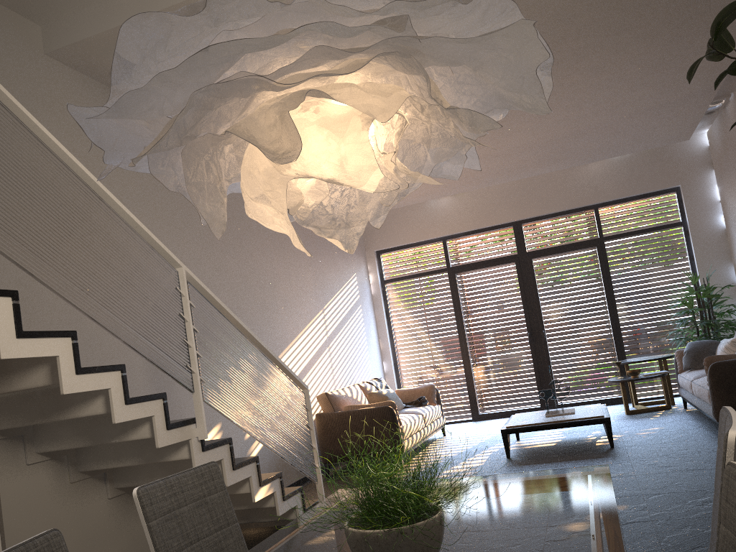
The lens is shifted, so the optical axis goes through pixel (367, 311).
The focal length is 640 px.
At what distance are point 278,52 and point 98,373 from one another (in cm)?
214

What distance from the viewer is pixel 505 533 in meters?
1.58

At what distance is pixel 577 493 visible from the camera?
1854 millimetres

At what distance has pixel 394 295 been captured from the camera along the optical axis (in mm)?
10324

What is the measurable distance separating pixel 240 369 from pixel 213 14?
10.2 feet

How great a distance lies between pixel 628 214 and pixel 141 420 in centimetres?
792

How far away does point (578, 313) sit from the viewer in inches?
371

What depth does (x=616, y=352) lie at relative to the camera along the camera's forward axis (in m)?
9.17

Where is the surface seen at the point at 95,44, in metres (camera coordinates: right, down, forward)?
(-1.81, -1.78, 4.24)

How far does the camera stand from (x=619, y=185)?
359 inches

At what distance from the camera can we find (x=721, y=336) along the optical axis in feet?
25.6

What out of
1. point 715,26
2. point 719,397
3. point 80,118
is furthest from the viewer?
point 719,397

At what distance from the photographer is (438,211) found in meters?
9.94

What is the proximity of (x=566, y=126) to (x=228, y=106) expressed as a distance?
21.2 feet

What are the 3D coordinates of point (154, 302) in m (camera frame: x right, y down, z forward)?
(-1.14, -0.04, 3.38)

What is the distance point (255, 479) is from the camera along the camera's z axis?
4149mm

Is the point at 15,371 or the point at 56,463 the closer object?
the point at 15,371

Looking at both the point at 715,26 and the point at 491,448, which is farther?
the point at 491,448

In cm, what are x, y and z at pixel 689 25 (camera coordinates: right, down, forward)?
(257, -228, 508)

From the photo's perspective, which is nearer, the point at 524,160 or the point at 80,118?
the point at 80,118

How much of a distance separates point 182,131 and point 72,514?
3.28 metres

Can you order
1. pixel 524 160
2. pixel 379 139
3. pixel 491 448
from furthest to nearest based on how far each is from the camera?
pixel 524 160
pixel 491 448
pixel 379 139

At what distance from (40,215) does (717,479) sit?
271 centimetres
